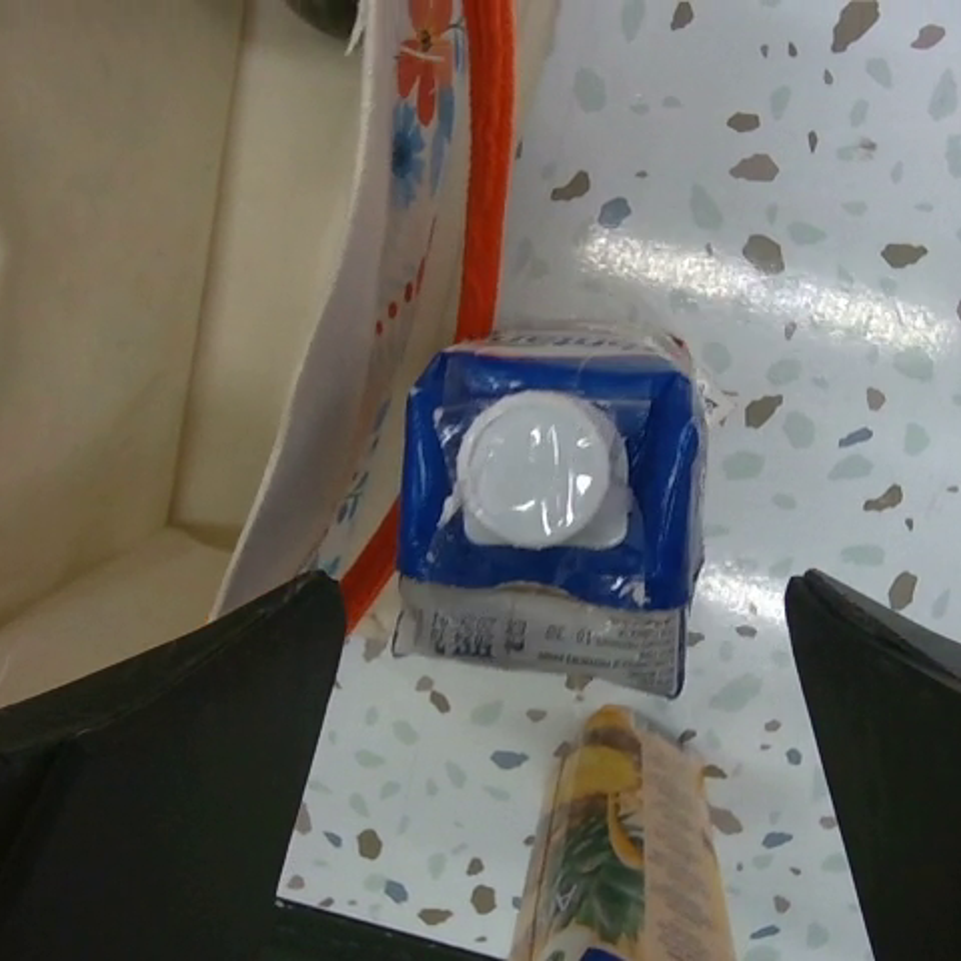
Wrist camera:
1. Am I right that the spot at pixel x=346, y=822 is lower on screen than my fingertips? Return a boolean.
true
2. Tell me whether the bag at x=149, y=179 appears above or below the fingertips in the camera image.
above
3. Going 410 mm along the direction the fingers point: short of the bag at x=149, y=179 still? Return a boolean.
false
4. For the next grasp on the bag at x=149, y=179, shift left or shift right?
left
